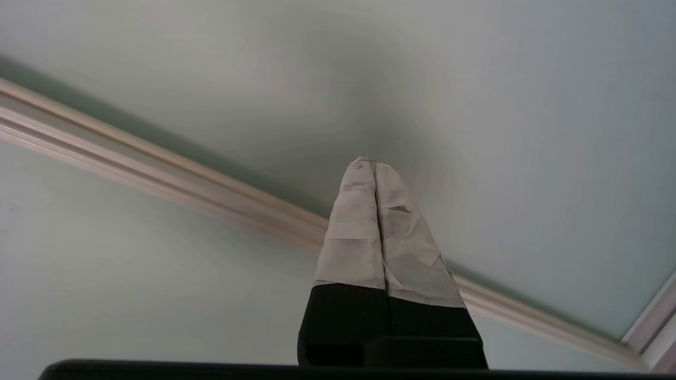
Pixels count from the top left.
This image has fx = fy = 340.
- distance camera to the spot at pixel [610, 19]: 24.8 centimetres
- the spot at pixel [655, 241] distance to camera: 36.5 centimetres
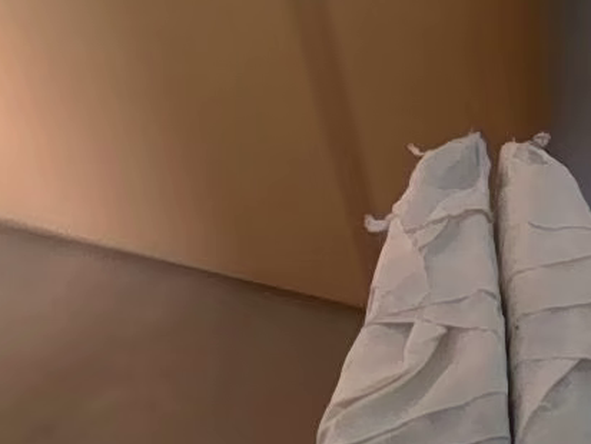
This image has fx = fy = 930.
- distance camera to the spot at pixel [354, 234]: 80.3 centimetres
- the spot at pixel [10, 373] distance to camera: 99.3 centimetres
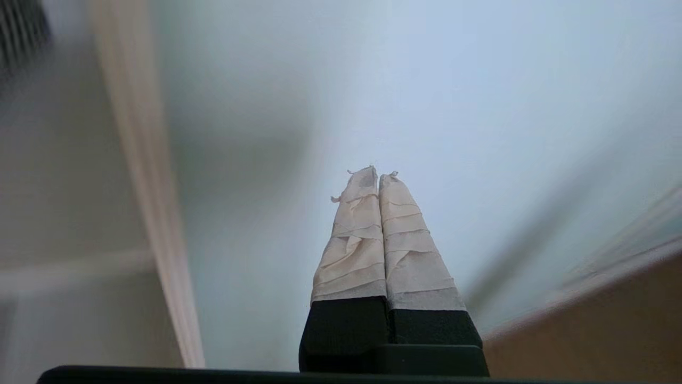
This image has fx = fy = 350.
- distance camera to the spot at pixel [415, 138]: 24.6 centimetres
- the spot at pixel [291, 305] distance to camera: 33.4 centimetres
